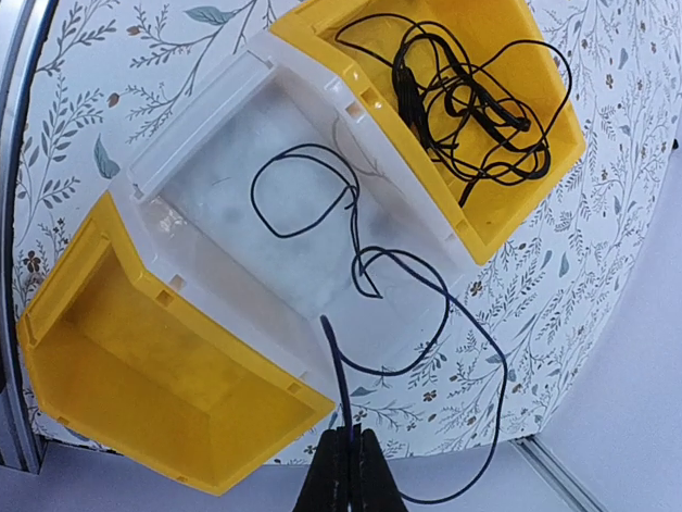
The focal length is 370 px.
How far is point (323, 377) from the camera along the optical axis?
0.676ft

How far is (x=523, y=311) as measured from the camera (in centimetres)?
36.8

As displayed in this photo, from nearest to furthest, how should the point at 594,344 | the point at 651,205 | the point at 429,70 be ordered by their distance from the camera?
the point at 429,70, the point at 651,205, the point at 594,344

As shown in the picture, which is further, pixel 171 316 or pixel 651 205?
pixel 651 205

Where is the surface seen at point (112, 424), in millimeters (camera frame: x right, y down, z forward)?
(-143, 105, 185)

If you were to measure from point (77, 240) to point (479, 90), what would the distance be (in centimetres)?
25.9

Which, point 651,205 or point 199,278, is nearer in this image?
point 199,278

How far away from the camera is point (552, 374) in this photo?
0.450 metres

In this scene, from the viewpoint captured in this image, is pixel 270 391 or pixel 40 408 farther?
pixel 270 391

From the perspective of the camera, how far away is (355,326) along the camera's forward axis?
25.3 cm

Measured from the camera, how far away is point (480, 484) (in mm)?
456

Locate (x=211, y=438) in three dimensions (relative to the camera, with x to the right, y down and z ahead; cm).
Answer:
(-10.1, 14.2, 25.2)

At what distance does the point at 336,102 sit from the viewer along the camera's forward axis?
15.1 cm

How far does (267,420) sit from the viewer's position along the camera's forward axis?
230 millimetres

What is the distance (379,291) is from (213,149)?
0.145 m

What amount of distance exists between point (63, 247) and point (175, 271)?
4.68 inches

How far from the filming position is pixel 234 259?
0.240 meters

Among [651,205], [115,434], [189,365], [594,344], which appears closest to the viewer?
[115,434]

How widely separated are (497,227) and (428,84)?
0.111m

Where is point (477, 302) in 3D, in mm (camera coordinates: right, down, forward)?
(130, 45, 336)

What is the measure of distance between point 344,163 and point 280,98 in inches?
2.34

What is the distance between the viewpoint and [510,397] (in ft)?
1.407

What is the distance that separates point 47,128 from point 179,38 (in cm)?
10.0
